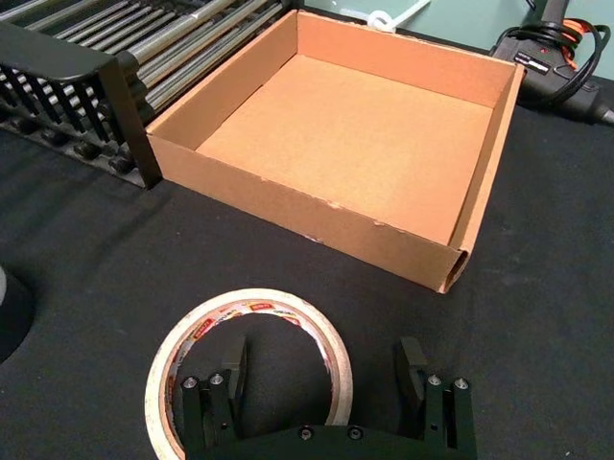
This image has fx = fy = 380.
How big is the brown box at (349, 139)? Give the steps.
Actual size ~ 19.8 cm
Edges: (189, 92), (491, 182)
Size in pixels = sqrt((491 - 189)**2 + (182 - 92)**2) = 315 px
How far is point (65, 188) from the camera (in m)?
0.25
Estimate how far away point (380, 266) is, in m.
0.21
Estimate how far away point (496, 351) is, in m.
0.19
